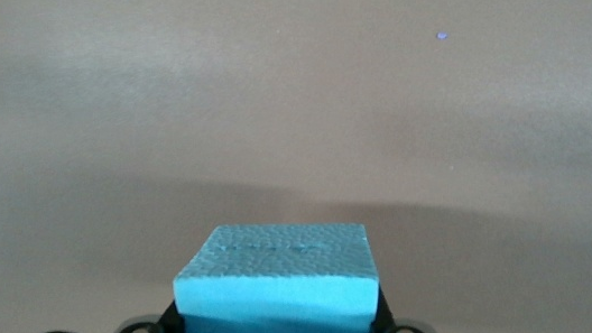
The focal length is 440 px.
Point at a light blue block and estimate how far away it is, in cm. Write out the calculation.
Location: (277, 301)
Opposite edges: (184, 316), (373, 316)
Apparent span = 373 - 184 = 189 px
Real span ≈ 5.5 cm
Distance = focal length · real span / apparent span = 440 · 5.5 / 189 = 12.8 cm
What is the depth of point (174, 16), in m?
0.25
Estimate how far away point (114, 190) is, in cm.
26.5
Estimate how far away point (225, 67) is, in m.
0.25
